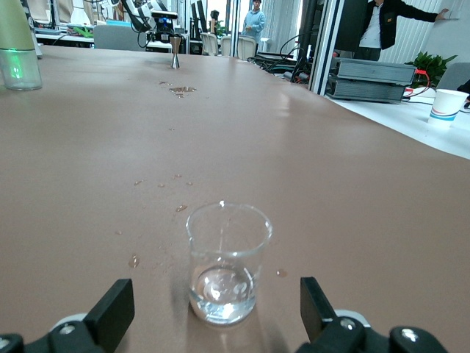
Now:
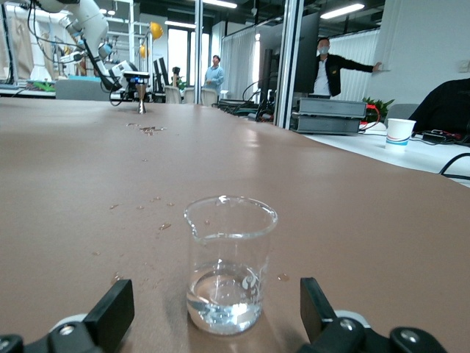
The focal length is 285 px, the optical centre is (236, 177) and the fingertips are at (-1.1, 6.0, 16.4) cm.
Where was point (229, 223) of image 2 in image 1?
[227, 233]
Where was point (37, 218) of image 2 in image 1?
[71, 191]
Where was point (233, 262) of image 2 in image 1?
[231, 260]
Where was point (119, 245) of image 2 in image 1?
[139, 225]
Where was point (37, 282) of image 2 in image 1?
[68, 258]
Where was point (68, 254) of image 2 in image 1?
[95, 232]
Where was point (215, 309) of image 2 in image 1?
[211, 303]
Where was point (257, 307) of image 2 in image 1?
[250, 303]
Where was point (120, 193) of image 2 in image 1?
[144, 168]
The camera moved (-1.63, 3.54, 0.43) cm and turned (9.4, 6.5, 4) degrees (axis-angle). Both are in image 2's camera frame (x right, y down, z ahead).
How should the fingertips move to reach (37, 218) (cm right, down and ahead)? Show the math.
In image 1: (71, 191)
Lens distortion: small
Without the rotation = (71, 191) rotated by (-9.4, -6.5, -4) degrees = (23, 256)
Disparity in y = 256 - 218 = 38 px
Pixels from centre = 256 - 177 = 79 px
Depth = (focal length × move down - pixels from centre × move ahead) / disparity = (285 × 3.54 - 79 × 0.43) / 38 = (1008.9 - 33.97) / 38 = 974.93 / 38 = 25.7 cm
Right of the camera ≈ -18.2 cm
Down from the camera ≈ 3.7 cm
From the fingertips = (right, down, depth) - fingertips = (-18.2, 3.7, 25.7) - (-1.1, 6.0, 16.4) = (-17.1, -2.3, 9.3) cm
Between the fingers? no
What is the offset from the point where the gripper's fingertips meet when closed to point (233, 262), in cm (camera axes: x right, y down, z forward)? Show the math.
In image 1: (231, 260)
Lens distortion: small
Without the rotation = (231, 260) rotated by (-9.4, -6.5, -4) degrees = (205, 316)
Disparity in y = 316 - 262 = 54 px
Pixels from centre = 316 - 177 = 139 px
Depth = (focal length × move down - pixels from centre × move ahead) / disparity = (285 × 3.54 - 139 × 0.43) / 54 = (1008.9 - 59.77) / 54 = 949.13 / 54 = 17.6 cm
Right of the camera = (x - centre x) × depth / focal length = (233 - 236) × 17.6 / 285 = -0.2 cm
Down from the camera = (y - centre y) × depth / focal length = (262 - 177) × 17.6 / 285 = 5.2 cm
From the fingertips = (right, down, depth) - fingertips = (-0.2, 5.2, 17.6) - (-1.1, 6.0, 16.4) = (0.9, -0.8, 1.2) cm
Between the fingers? maybe
